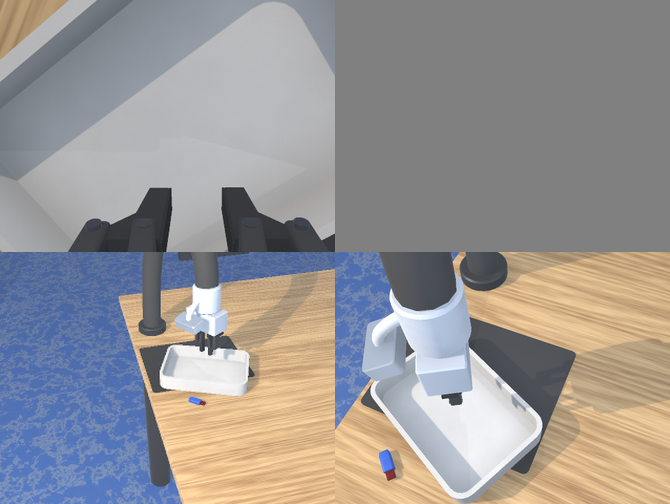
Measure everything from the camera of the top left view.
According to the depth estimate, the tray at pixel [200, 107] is 16 centimeters from the camera.
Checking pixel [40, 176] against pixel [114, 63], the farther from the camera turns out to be pixel [40, 176].
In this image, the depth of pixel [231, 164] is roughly 17 centimeters.
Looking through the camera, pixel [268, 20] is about 14 centimeters away.
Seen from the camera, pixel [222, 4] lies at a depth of 15 centimeters.
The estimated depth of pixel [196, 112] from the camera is 16 centimeters.
